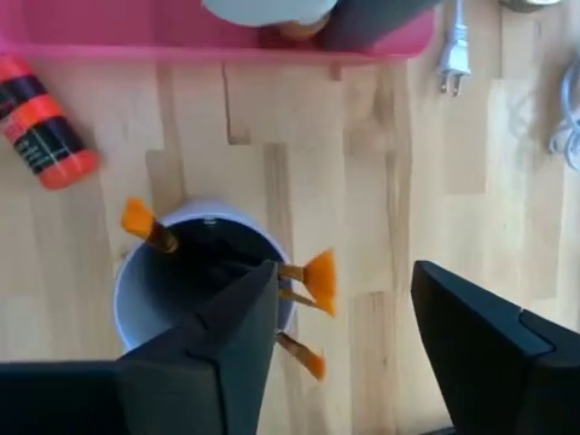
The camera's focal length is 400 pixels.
Prompt: Mirror this picture across its vertical midline: is the small paint bottle at <0, 80> now left or right of centre?
Response: right

Prompt: Because of the small paint bottle at <0, 80>, which side of the frame is the safe lane, left or right?
Response: right

